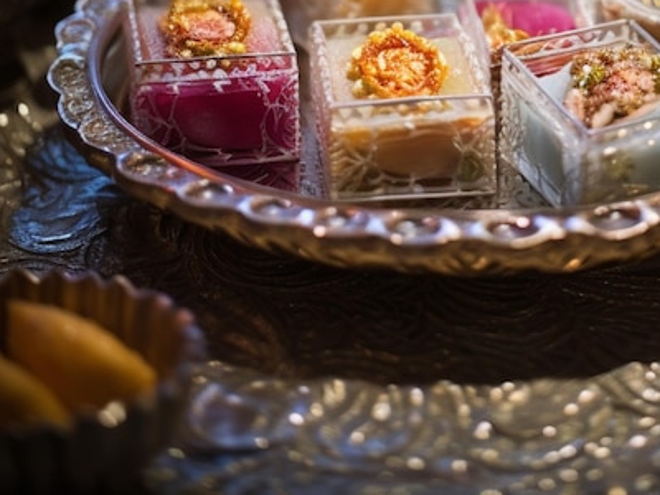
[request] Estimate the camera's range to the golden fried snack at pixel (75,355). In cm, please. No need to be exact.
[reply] ~52 cm.
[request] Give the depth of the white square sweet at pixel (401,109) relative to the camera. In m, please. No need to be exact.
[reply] ~0.59 m.
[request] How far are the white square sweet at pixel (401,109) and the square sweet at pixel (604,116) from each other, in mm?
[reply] ~53 mm.
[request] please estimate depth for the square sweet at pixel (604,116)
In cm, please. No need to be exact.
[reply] ~58 cm.
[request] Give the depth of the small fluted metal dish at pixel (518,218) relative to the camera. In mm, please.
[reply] ~566 mm.
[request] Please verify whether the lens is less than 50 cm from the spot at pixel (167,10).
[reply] No.
